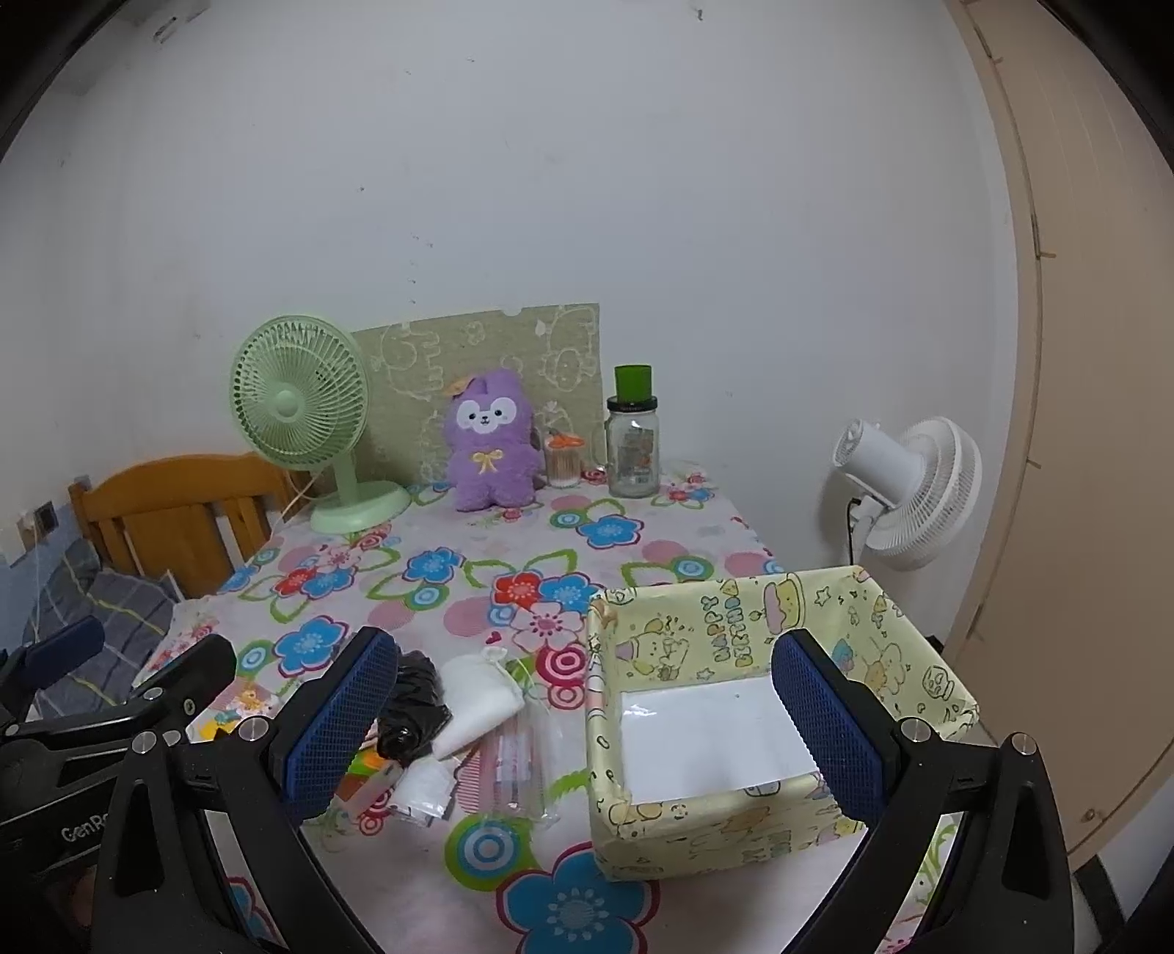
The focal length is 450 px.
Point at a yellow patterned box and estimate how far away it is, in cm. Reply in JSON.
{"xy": [687, 634], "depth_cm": 28.4}
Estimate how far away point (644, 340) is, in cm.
70.9
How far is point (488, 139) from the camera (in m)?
0.55
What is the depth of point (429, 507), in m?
0.67
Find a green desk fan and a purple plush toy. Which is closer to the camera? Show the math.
Green desk fan: pixel (299, 379), depth ≈ 47.3 cm
Purple plush toy: pixel (495, 465), depth ≈ 63.2 cm
Comparison: 47.3 < 63.2
Answer: green desk fan
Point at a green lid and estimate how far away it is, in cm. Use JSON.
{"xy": [633, 379], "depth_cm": 59.9}
